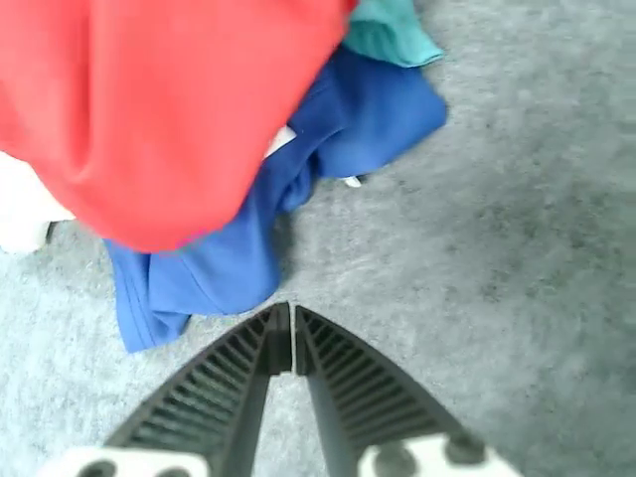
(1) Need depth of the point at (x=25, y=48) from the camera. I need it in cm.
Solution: Approximately 13 centimeters.
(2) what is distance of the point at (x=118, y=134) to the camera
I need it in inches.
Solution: Approximately 5 inches.
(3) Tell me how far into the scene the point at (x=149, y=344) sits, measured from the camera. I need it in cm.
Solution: Approximately 26 centimeters.
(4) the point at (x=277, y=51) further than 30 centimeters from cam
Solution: Nope.
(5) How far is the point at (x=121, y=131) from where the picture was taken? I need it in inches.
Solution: Approximately 5 inches.
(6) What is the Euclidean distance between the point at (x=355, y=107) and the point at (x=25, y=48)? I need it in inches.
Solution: Approximately 5 inches.
